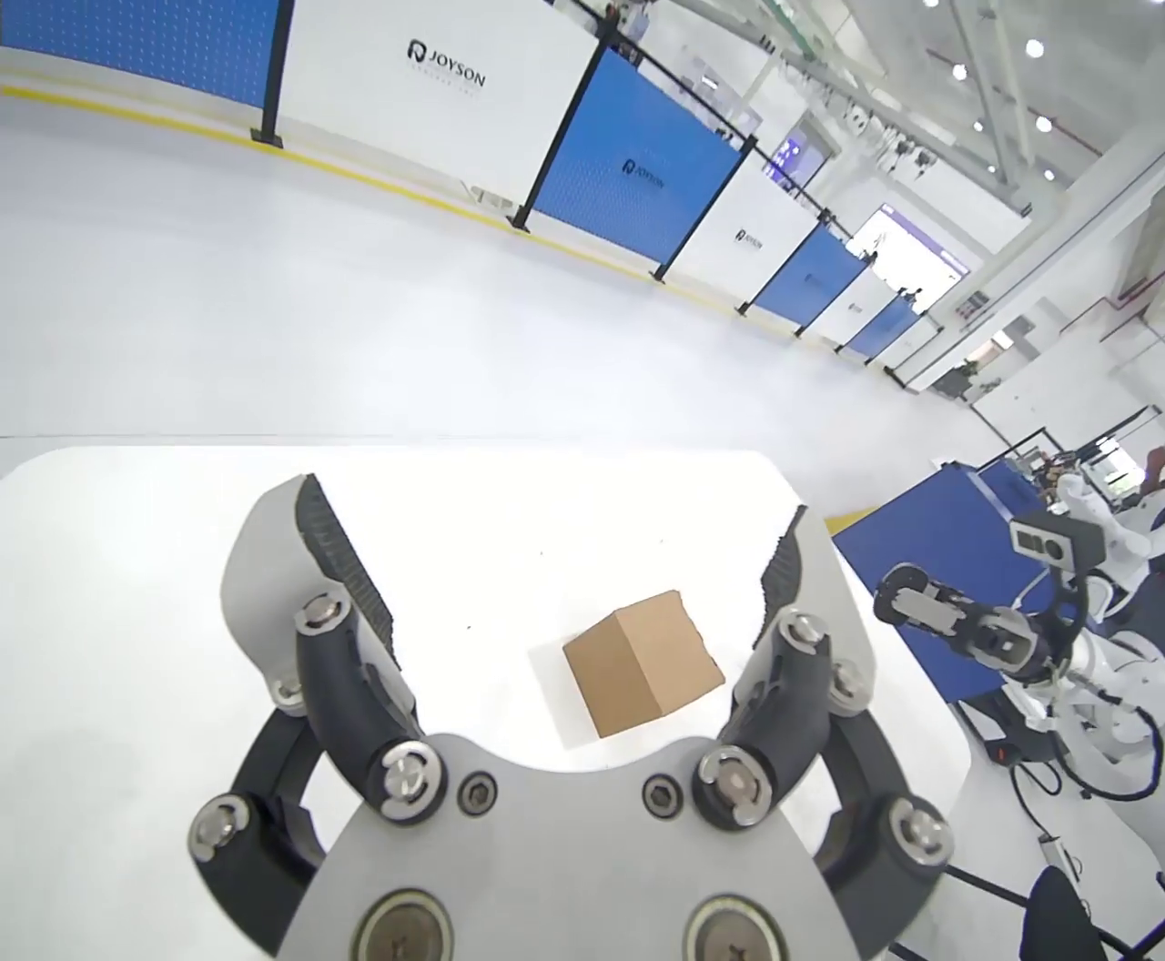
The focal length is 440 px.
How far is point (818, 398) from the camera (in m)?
4.039
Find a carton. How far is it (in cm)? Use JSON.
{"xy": [643, 672], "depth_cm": 31.6}
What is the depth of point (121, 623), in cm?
24.1
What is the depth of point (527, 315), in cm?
218.3
